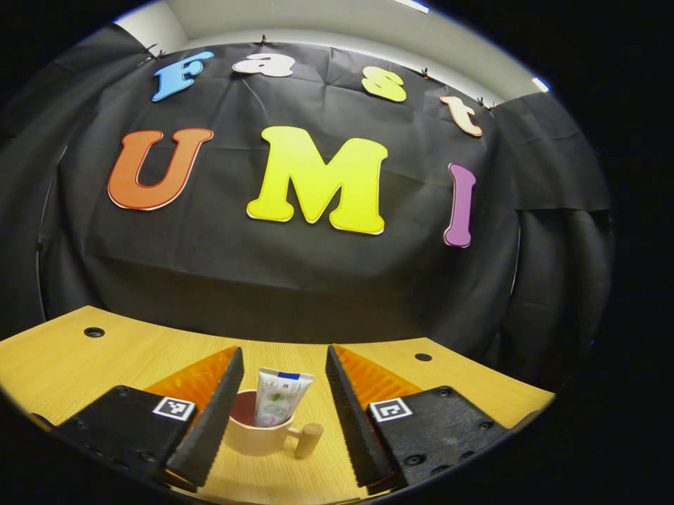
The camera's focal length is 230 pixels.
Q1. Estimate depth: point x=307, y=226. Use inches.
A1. around 20 inches

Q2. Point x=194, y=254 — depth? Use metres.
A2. around 0.43 metres

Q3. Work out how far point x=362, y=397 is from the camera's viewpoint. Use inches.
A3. around 3 inches

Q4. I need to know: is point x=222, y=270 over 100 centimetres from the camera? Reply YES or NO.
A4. NO

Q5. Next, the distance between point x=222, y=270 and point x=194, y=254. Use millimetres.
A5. around 77 millimetres

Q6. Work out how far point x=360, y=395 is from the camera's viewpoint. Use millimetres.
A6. around 80 millimetres

